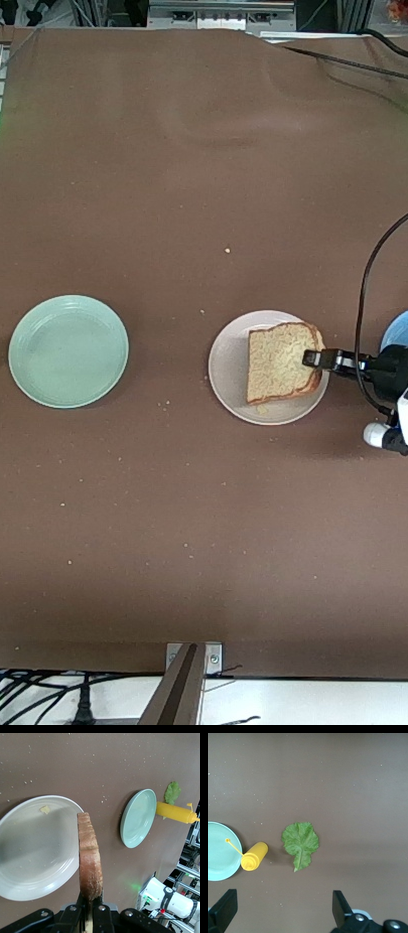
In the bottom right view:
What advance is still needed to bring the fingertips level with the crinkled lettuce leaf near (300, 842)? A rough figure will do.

0.37 meters or so.

